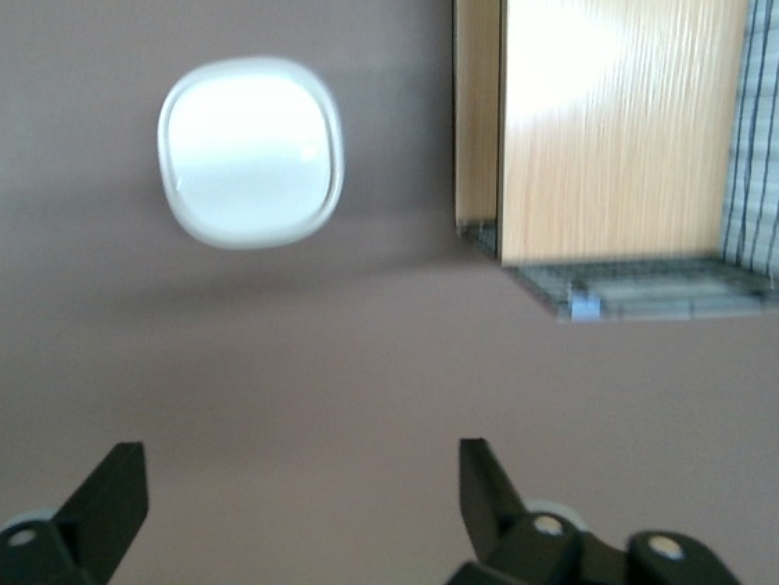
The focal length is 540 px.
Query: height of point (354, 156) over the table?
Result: 0.0 cm
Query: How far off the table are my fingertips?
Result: 38.7 cm
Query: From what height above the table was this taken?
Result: 52.4 cm
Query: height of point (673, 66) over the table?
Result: 16.2 cm
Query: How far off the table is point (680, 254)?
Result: 16.3 cm
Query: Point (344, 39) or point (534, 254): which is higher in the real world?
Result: Point (534, 254)
